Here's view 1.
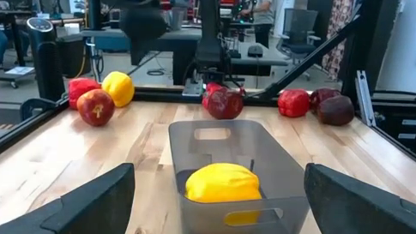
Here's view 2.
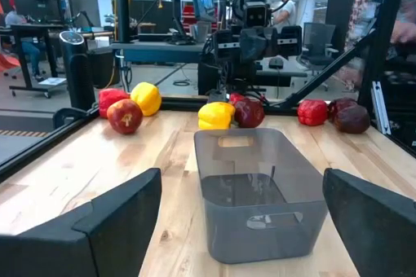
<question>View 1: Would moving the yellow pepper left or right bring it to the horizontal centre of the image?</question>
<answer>right</answer>
